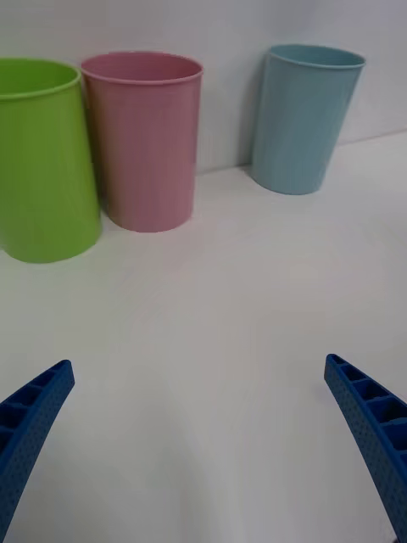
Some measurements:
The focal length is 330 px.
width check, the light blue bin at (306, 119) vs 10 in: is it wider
No
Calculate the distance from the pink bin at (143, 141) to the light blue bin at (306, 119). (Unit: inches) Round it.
11 in
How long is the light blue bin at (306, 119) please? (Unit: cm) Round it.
27 cm
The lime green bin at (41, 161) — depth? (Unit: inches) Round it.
15 in
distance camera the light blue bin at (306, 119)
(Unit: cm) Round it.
55 cm
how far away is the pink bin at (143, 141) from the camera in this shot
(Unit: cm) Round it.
44 cm
